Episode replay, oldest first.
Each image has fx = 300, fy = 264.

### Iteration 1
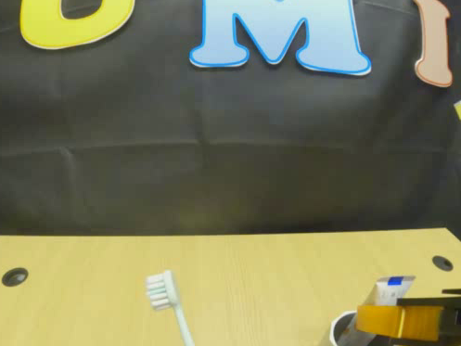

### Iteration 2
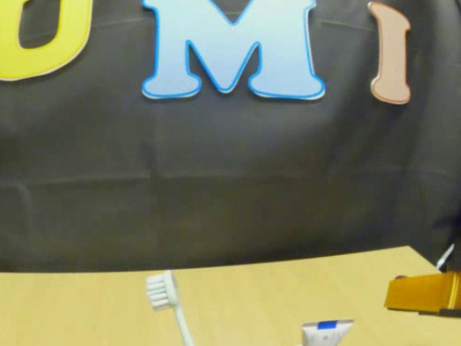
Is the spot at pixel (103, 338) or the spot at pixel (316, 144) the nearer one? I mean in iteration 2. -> Looks like the spot at pixel (103, 338).
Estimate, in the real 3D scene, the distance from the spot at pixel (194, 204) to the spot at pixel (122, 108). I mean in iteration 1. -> Best guess: 30.7 centimetres.
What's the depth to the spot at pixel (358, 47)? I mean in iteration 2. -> That's 67.9 centimetres.
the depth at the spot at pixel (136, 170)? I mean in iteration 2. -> About 64.2 centimetres from the camera.
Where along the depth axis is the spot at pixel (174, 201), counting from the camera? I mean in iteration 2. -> Its depth is about 66.9 centimetres.
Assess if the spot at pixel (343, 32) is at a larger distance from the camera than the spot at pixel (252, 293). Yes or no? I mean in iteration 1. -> yes
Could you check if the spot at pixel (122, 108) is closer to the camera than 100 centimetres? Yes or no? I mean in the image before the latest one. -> yes
